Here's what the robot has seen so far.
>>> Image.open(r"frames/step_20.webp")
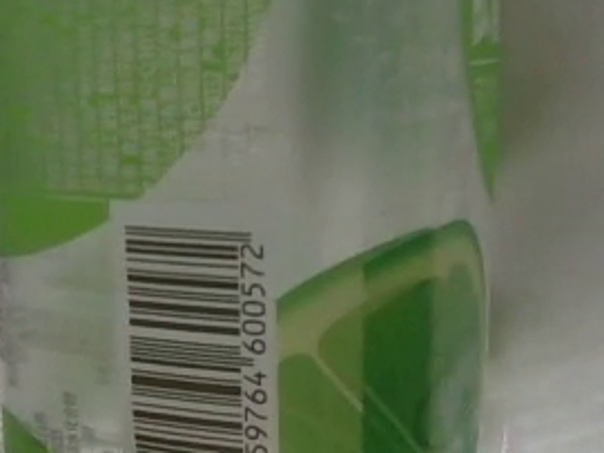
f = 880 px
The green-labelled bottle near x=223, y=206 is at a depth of 8.4 cm.
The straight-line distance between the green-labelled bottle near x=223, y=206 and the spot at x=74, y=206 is 1.6 cm.
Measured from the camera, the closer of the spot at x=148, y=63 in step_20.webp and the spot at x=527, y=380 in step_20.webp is the spot at x=148, y=63 in step_20.webp.
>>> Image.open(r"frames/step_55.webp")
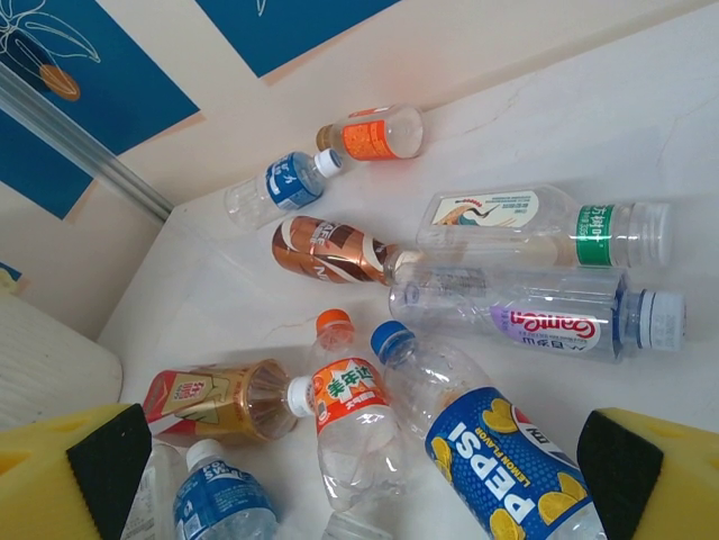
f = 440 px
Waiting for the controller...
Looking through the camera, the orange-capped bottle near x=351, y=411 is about 28.5 cm away.
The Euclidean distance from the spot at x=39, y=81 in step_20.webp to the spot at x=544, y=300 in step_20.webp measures 8.0 cm.
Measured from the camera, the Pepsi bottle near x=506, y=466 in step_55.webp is 21.2 cm away.
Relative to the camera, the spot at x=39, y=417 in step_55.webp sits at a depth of 47.5 cm.
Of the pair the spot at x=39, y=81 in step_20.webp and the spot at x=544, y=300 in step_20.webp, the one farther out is the spot at x=544, y=300 in step_20.webp.
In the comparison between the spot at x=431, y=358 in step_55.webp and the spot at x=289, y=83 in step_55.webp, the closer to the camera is the spot at x=431, y=358 in step_55.webp.
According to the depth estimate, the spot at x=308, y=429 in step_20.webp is 8.6 cm from the camera.
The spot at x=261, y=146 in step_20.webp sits 8.2 cm from the camera.
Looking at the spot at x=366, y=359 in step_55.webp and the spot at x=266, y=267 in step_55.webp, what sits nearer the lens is the spot at x=366, y=359 in step_55.webp.
